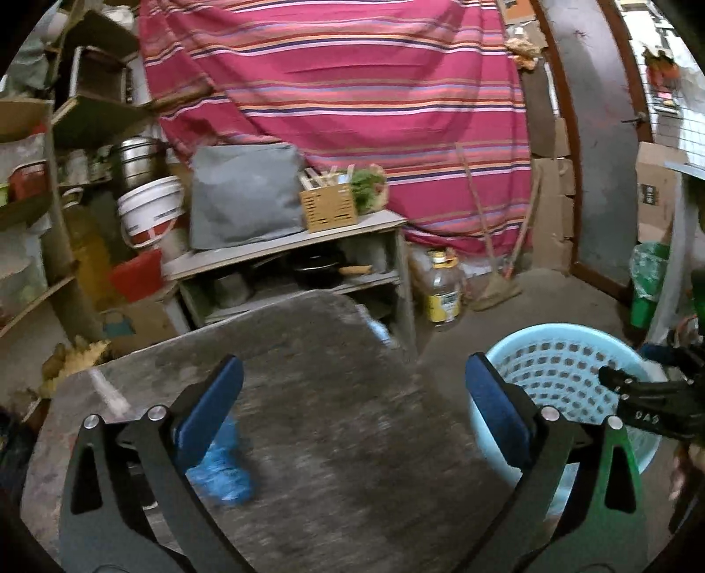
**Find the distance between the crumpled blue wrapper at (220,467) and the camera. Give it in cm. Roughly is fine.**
Its depth is about 17 cm.

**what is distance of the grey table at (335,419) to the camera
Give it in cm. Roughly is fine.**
Roughly 26 cm.

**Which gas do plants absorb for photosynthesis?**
Carbon dioxide

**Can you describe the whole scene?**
This is a cluttered storage or kitchen area with a dark, worn surface in the foreground and shelves of pots, buckets and containers on the left. A striped pink cloth hangs across the back, with brooms and a large bottle near it. Gripper fingers with blue pads show at the bottom, and a light blue basket sits on the right.

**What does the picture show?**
A gripper's view of a cluttered room with a dark tabletop, crowded shelves, a striped hanging cloth and a light blue basket.

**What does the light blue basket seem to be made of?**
Plastic

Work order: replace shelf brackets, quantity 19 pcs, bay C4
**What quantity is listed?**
19 pcs

